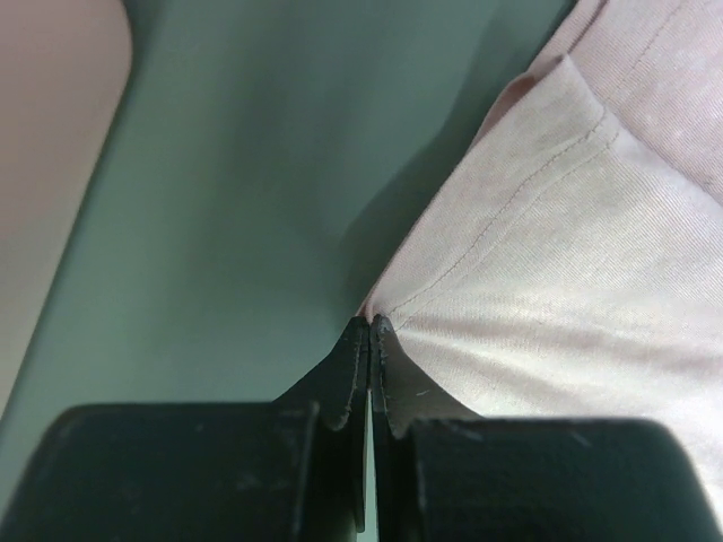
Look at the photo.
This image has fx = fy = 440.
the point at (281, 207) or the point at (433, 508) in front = point at (433, 508)
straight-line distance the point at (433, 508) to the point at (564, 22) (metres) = 0.139
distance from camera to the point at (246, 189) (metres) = 0.138
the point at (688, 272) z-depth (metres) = 0.147
